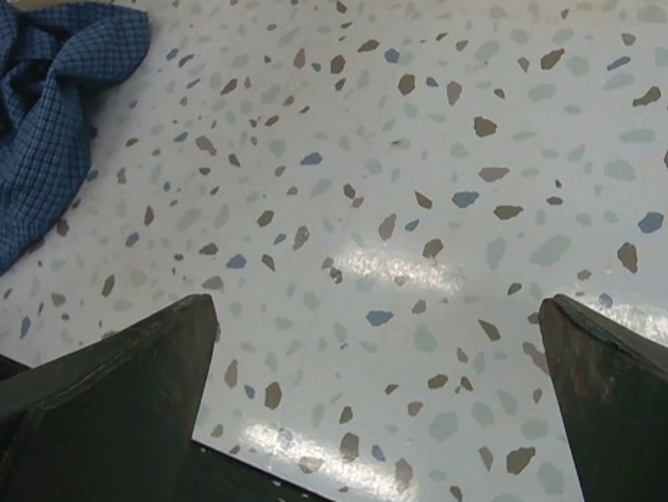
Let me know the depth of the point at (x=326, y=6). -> 50.8 cm
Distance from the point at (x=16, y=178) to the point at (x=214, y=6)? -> 24.9 cm
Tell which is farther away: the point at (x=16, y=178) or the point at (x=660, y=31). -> The point at (x=16, y=178)
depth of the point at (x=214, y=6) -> 57.6 cm
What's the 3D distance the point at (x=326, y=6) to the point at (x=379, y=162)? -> 17.4 cm
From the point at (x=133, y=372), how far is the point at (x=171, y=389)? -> 1.9 cm
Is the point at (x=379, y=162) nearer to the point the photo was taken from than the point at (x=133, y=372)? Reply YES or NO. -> NO
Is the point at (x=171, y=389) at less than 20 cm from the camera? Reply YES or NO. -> YES
